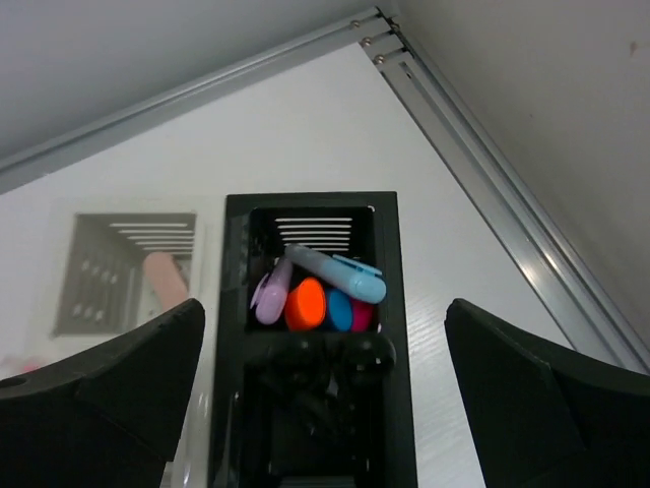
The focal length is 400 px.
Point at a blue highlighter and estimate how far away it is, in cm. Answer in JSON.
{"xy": [339, 305], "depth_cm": 22.0}
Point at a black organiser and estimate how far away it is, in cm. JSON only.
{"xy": [262, 447], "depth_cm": 26.3}
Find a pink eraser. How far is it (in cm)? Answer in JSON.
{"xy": [158, 266], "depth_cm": 29.7}
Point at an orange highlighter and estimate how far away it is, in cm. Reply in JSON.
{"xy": [306, 307], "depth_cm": 21.0}
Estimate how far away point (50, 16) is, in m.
0.341
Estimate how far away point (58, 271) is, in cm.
23.0
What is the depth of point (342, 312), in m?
0.219
